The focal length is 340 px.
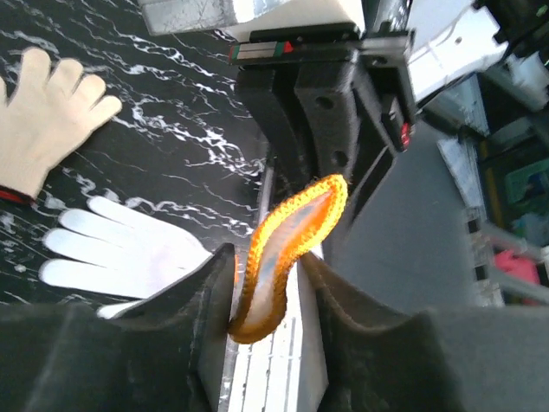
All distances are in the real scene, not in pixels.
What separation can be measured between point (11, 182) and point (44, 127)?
0.271 ft

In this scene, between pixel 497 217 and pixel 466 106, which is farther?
pixel 497 217

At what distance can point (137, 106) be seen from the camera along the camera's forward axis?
490 millimetres

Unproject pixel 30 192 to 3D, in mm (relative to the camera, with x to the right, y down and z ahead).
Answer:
(-273, -15, 370)

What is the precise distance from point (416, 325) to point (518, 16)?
1.496ft

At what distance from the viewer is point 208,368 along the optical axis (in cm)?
8.1

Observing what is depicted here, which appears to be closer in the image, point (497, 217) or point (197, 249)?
point (197, 249)

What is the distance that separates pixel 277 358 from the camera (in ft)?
1.475

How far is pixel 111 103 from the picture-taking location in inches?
18.37

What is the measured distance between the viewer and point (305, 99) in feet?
0.455

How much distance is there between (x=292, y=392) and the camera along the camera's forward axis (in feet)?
1.442

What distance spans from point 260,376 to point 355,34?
1.364 feet

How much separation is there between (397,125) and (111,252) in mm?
351

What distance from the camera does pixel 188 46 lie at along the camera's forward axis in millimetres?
584

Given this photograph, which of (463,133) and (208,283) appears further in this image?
(463,133)

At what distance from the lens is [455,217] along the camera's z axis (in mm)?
770

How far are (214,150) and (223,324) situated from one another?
44.8 centimetres

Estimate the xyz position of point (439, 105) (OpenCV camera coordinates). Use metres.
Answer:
(0.424, -0.259, 0.877)

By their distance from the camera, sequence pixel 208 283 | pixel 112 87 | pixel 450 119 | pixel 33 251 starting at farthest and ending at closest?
pixel 450 119 > pixel 112 87 > pixel 33 251 > pixel 208 283

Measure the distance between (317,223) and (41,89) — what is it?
1.504 feet

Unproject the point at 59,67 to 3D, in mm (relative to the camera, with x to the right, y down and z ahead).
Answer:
(-291, -188, 449)

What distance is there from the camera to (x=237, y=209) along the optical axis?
19.99 inches

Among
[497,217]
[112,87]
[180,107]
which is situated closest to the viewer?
[112,87]
